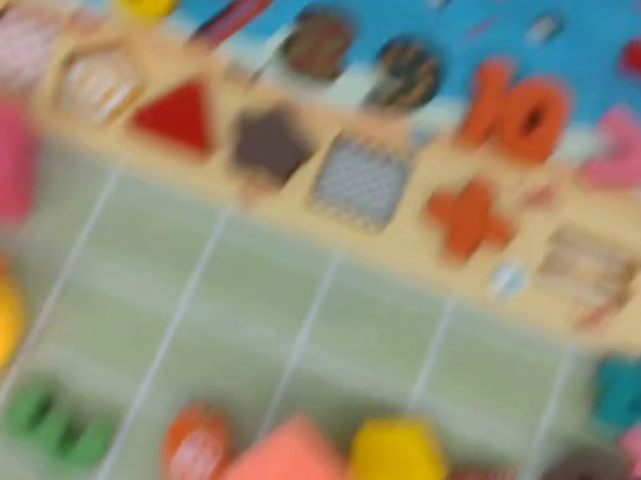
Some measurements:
**Question:** How far is the point at column 626, row 312 from where the picture was taken, in metres? Reply in plain English.
**Answer:** I'd estimate 0.432 metres.

**Question:** Could you work out the distance between the point at column 276, row 449 and the point at column 356, row 380, in metres? Reply in plain English.
**Answer:** 0.062 metres

**Question:** How far apart, point to point, are the point at column 328, row 413 and the point at column 297, row 70, in metres? Reply in plain English.
**Answer:** Close to 0.148 metres.

**Question:** Which of the point at column 181, row 240 or the point at column 276, row 449 is the shorter distance from the camera? Reply in plain English.
**Answer:** The point at column 276, row 449 is nearer the lens.

**Question:** Could you work out the distance between the point at column 181, row 240 and the point at column 626, row 312, in metres? Reply in plain English.
**Answer:** About 0.183 metres, straight-line.

